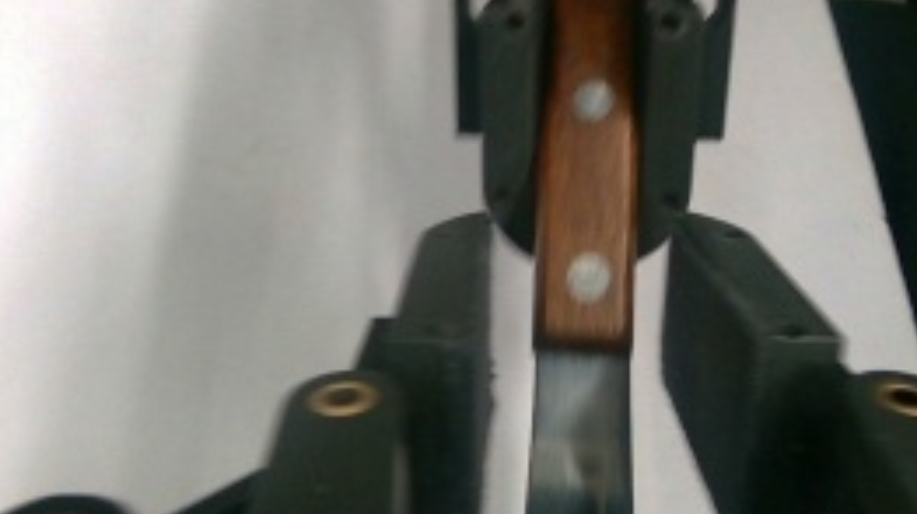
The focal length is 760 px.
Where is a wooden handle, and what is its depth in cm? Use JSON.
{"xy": [589, 159], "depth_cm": 9.3}
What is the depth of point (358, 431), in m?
0.064
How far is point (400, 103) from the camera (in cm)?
19.3
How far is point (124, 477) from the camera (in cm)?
15.6
